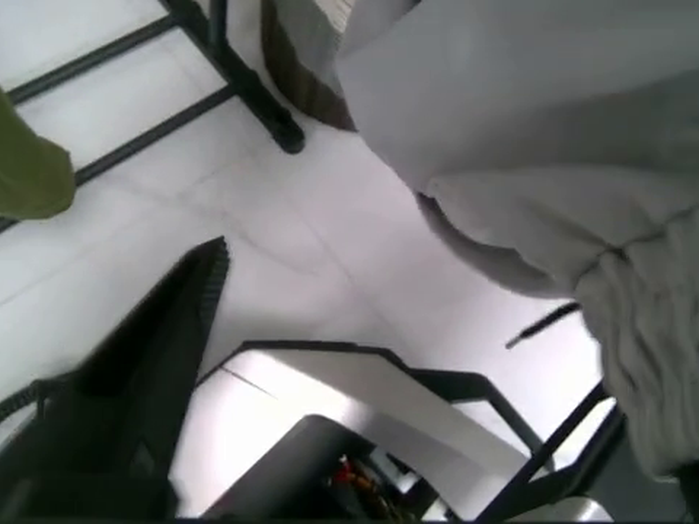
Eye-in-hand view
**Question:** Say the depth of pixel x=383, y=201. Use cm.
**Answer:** About 79.6 centimeters.

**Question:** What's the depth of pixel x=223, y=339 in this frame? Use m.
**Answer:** About 0.690 meters.

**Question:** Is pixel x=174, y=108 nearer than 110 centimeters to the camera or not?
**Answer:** Yep.

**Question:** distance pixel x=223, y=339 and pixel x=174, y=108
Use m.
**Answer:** About 0.361 meters.

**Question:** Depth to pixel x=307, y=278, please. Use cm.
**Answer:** About 73.9 centimeters.

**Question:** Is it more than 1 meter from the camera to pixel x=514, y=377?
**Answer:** Nope.

